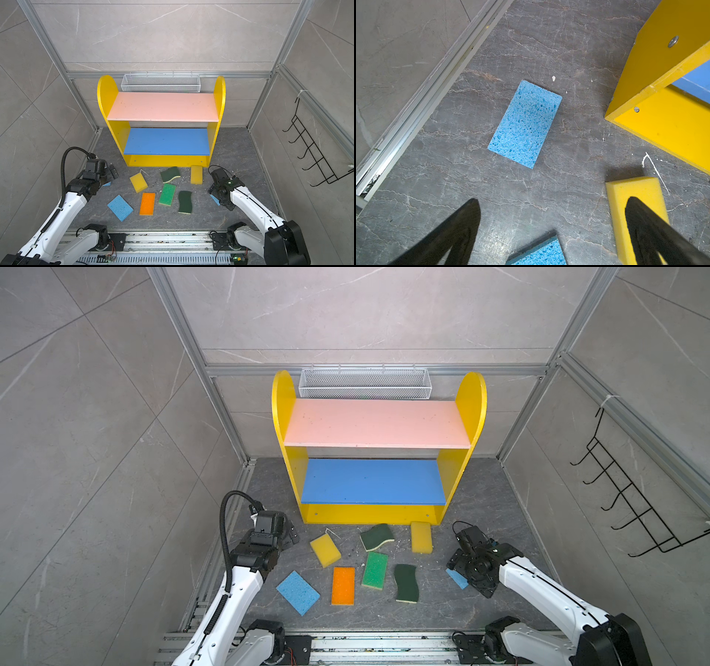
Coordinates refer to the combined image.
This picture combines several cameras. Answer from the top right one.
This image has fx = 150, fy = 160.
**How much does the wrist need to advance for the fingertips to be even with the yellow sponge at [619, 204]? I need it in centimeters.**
~7.8 centimeters

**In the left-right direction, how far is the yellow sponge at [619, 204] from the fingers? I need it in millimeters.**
right: 92 millimeters

